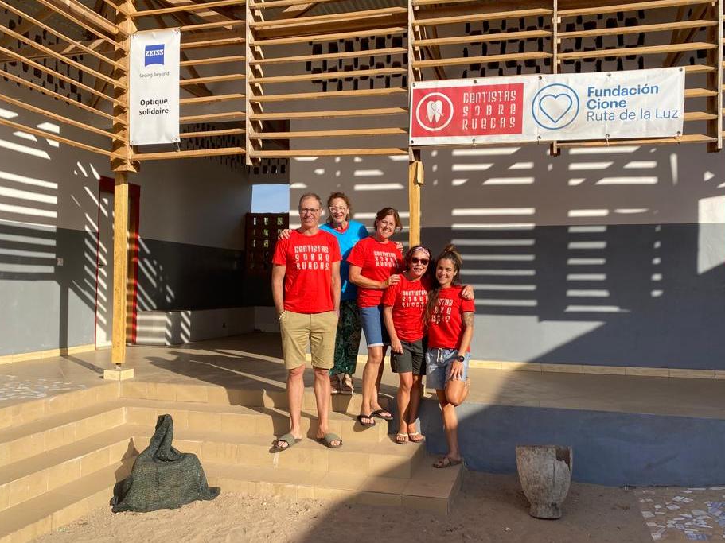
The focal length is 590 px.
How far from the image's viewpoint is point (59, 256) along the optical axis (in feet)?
24.6

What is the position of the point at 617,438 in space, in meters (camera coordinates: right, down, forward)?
(1.90, 1.25, 4.37)

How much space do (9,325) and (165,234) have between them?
10.6ft

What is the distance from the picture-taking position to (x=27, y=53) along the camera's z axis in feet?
21.8

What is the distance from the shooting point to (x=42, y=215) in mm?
7268

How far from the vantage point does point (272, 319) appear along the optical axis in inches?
447

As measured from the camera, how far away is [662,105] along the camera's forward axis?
456cm

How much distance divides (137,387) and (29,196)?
3.26m

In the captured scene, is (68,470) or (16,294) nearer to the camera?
(68,470)

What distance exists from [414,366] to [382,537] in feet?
4.03

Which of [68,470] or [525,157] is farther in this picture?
[525,157]

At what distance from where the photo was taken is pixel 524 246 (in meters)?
6.53

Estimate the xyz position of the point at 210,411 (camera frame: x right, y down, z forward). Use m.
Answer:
(-1.24, 1.14, 4.83)

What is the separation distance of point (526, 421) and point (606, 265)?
100 inches

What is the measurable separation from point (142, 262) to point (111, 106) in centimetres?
246

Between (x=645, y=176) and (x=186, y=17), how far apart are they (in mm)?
5488

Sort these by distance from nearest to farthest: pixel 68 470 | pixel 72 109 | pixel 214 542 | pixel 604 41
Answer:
pixel 214 542 < pixel 68 470 < pixel 604 41 < pixel 72 109

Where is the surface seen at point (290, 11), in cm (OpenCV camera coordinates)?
(-74, -265, 603)

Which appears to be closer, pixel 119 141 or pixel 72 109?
pixel 119 141

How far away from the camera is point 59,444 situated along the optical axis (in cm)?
429

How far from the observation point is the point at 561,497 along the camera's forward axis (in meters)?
3.80

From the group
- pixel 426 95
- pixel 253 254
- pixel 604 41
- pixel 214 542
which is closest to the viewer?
pixel 214 542

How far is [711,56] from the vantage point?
186 inches
